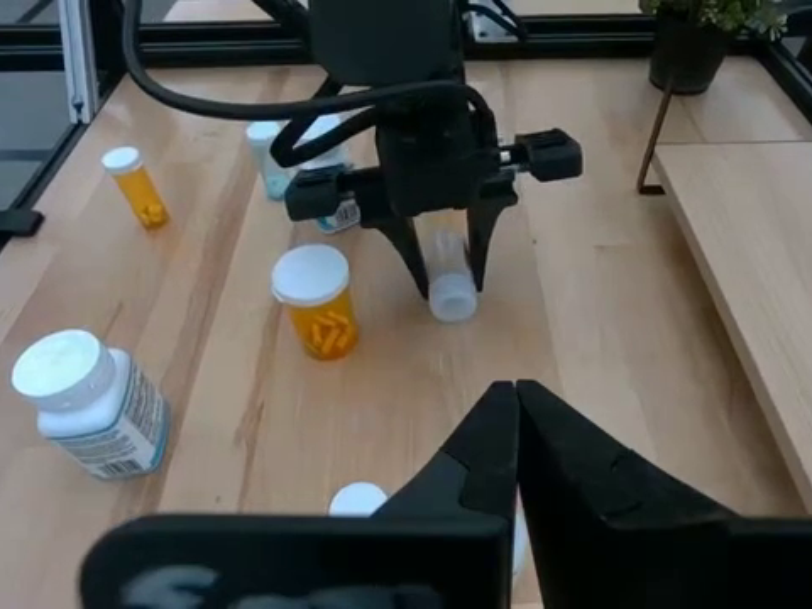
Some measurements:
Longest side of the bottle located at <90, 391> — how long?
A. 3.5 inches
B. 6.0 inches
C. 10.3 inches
A

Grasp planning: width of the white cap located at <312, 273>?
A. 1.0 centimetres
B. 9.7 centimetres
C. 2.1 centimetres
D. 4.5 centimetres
D

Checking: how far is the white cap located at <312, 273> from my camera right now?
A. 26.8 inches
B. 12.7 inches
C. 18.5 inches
B

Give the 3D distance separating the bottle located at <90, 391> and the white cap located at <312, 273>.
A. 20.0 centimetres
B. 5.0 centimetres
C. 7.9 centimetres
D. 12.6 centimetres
D

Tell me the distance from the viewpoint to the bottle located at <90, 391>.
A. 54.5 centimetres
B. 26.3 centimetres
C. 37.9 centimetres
B

